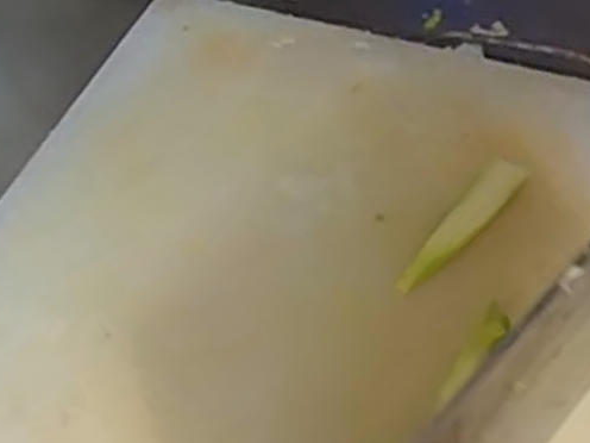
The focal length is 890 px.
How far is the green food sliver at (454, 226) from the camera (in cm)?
33.1
